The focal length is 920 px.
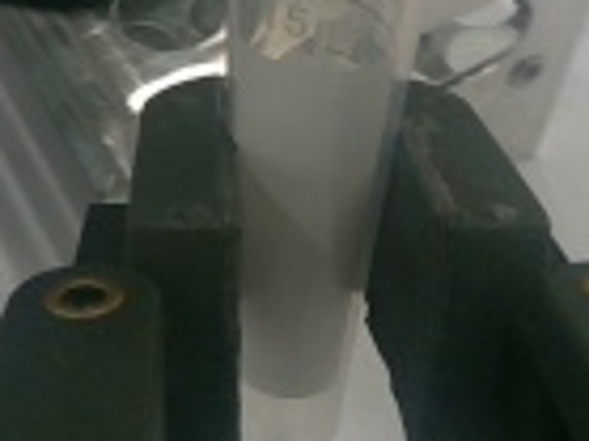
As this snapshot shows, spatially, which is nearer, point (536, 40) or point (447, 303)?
point (447, 303)

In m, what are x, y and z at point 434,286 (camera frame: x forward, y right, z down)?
(0.081, 0.012, 0.006)

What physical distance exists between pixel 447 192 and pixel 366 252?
16 mm

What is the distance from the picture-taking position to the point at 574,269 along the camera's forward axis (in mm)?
79

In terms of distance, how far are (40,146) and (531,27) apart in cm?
12.1

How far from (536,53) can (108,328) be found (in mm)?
144

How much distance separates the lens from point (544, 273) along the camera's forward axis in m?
0.080

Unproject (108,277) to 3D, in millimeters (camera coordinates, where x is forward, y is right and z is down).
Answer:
(74, -15, 5)

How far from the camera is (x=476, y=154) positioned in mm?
89

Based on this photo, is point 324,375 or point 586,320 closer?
point 586,320

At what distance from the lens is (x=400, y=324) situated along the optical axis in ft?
0.292

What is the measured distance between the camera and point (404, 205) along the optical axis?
0.087 meters

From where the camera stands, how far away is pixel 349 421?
189 mm

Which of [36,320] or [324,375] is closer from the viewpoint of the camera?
[36,320]

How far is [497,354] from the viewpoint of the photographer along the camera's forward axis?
82mm

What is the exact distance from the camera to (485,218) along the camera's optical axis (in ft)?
0.258

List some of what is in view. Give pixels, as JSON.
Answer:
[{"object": "tube", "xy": [319, 82]}]
